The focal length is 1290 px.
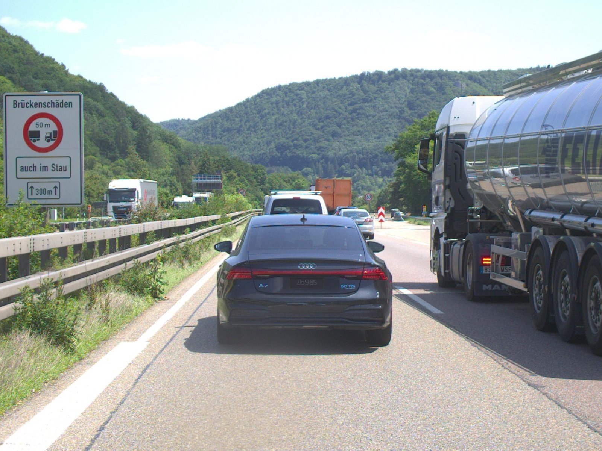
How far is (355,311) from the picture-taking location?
12.6 metres

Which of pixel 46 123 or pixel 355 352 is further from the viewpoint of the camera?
pixel 46 123

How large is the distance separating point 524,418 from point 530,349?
4.67 metres

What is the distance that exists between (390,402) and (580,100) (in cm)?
684

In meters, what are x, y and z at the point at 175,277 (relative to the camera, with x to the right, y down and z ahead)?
(-2.29, 0.94, 23.59)

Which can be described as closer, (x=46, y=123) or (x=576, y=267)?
(x=576, y=267)

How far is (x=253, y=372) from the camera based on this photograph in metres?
11.9

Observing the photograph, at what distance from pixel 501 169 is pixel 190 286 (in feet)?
23.0

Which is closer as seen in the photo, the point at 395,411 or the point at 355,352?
the point at 395,411

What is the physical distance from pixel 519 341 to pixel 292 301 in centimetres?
338

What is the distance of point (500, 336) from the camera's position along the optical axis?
50.1 ft

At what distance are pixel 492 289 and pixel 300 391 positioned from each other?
31.4ft

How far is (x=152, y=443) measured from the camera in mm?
8145

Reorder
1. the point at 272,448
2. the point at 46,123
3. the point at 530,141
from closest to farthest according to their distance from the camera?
the point at 272,448, the point at 530,141, the point at 46,123

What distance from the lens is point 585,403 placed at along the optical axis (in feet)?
33.2

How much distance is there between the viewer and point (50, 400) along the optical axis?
1000 cm

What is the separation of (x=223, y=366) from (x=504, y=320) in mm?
6475

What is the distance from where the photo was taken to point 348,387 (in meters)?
11.0

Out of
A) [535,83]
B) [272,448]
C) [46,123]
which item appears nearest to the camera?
[272,448]

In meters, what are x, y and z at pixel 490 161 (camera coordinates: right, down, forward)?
(3.05, -1.02, 20.72)

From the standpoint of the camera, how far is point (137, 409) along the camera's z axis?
9501 mm

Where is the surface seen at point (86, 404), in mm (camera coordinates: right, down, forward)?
(-1638, 1362, 9856)

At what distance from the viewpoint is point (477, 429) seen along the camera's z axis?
28.9 feet
